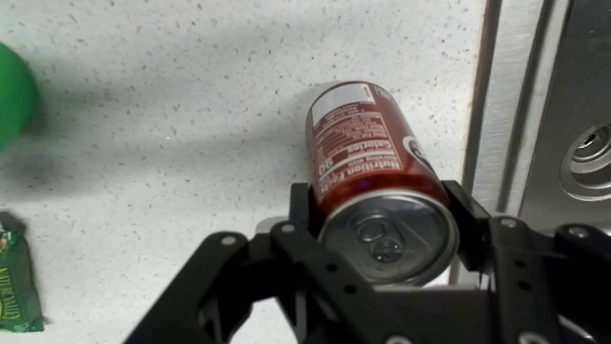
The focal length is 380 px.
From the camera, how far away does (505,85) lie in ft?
0.75

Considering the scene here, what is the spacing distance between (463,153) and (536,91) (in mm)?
57

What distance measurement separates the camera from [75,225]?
278 mm

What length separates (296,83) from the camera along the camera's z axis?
22.4 cm

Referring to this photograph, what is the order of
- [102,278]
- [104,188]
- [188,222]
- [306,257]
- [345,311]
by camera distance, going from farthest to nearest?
[102,278]
[188,222]
[104,188]
[306,257]
[345,311]

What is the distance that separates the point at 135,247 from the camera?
0.29 m

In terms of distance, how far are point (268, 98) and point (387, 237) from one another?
0.12 m

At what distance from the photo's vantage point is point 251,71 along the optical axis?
219 mm

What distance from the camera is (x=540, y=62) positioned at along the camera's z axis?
8.87 inches

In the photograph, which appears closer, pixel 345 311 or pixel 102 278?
pixel 345 311

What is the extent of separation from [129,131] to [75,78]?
0.04m

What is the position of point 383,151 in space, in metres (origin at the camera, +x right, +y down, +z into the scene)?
(0.031, -0.008, 0.149)

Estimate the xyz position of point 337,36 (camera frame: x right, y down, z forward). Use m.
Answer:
(0.018, -0.076, 0.210)

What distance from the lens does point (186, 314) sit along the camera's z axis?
0.09 m

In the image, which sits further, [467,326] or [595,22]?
[595,22]

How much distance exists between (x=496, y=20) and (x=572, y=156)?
1.120ft

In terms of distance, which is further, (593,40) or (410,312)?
(593,40)

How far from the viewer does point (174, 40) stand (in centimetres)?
20.8

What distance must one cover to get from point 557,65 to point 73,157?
1.024ft

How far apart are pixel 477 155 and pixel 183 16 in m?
0.20

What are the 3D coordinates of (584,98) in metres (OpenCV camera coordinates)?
(0.275, -0.072, 0.371)

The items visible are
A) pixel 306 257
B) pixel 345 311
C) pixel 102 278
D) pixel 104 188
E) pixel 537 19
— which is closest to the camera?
pixel 345 311

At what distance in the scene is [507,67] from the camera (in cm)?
22.3
